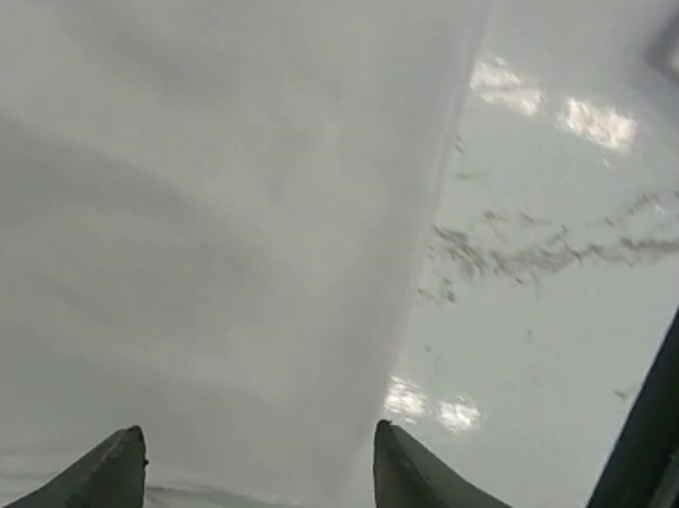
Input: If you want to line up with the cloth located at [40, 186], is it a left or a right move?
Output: left
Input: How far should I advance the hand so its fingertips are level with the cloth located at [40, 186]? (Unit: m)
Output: approx. 0.093 meters
